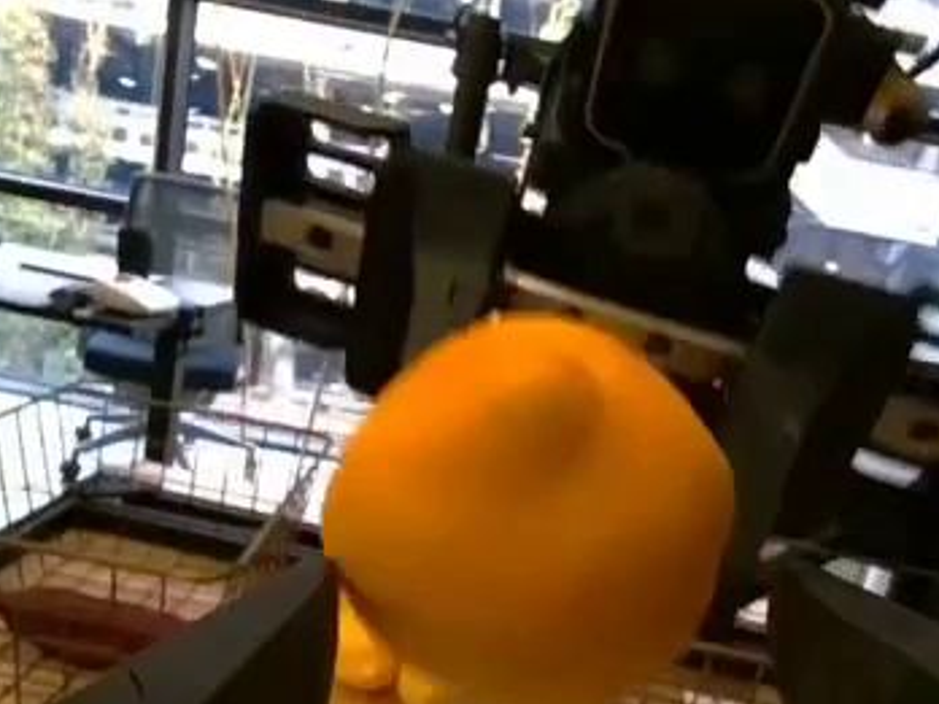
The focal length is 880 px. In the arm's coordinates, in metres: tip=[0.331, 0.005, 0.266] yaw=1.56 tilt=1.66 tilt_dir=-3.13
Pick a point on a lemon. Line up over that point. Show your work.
Lemon: pixel (530, 530)
Going straight down, the gripper lands at: (563, 597)
Offset right in the picture: about -0.008 m
Offset up in the picture: about -0.011 m, after correcting for the viewing angle (in raw pixels, the point is above the landing spot)
Picture right, in the arm's axes = (cos(yaw), sin(yaw)) = (cos(1.56), sin(1.56)) = (0.011, 1.000)
Picture up, in the arm's axes = (-sin(yaw), cos(yaw)) = (-1.000, 0.011)
Move = offset right * picture right + offset up * picture up = -0.008 * (0.011, 1.000) + (-0.011) * (-1.000, 0.011) = (0.011, -0.008) m
Goal = tip + move = (0.331, 0.005) + (0.011, -0.008) = (0.342, -0.003) m
Length of the move = sqrt(0.011^2 + (-0.008)^2) = 0.014 m
Lined up already (within 0.02 m)? 0.014 < 0.02, so yes
